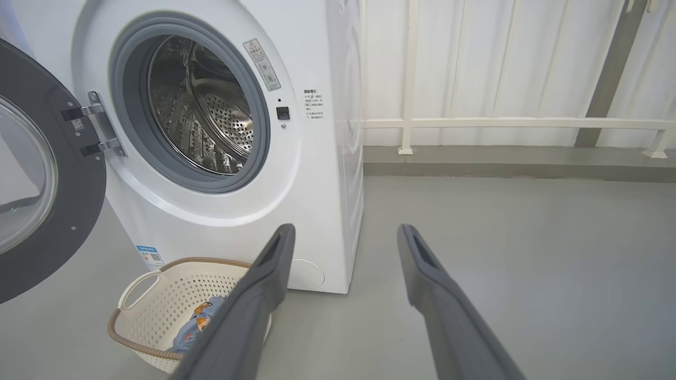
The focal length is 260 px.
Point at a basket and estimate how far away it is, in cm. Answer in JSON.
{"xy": [196, 278], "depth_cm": 63.5}
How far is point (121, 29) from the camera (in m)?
0.430
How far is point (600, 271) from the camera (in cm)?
63.8
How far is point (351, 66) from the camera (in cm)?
57.3
